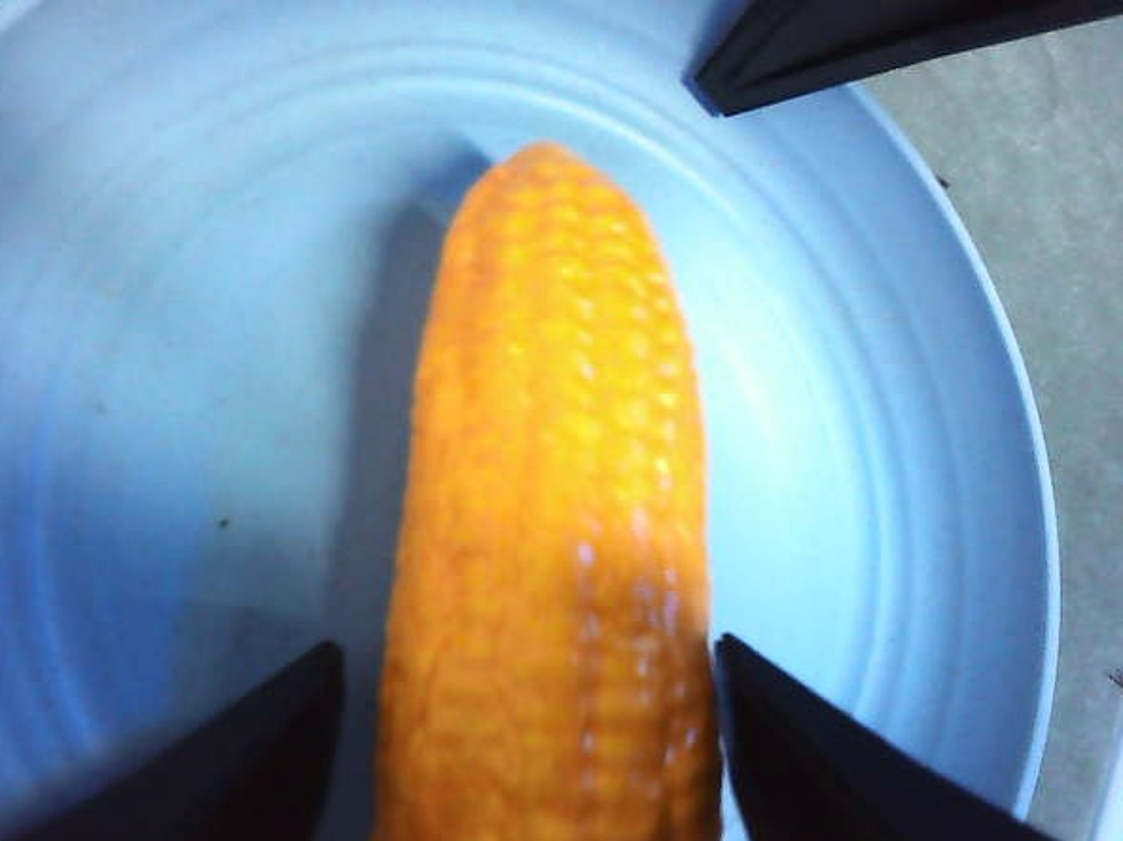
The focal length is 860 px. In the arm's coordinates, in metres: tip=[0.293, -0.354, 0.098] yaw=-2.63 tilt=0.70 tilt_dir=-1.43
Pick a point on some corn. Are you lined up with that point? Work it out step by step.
Corn: pixel (544, 533)
Where the gripper would land if lowered vertically: (538, 662)
Gap right in the image ~ -0.004 m
Gap up in the image ~ 0.015 m
Image right, in the arm's axes = (cos(yaw), sin(yaw)) = (cos(-2.63), sin(-2.63)) = (-0.872, -0.490)
Image up, in the arm's axes = (-sin(yaw), cos(yaw)) = (0.490, -0.872)
Move = gap right * image right + gap up * image up = -0.004 * (-0.872, -0.490) + 0.015 * (0.490, -0.872) = (0.011, -0.011) m
Target = tip + move = (0.293, -0.354) + (0.011, -0.011) = (0.304, -0.365) m
Length of the move = sqrt(0.011**2 + (-0.011)**2) = 0.016 m
Lined up (within 0.02 m)? 0.016 < 0.02, so yes
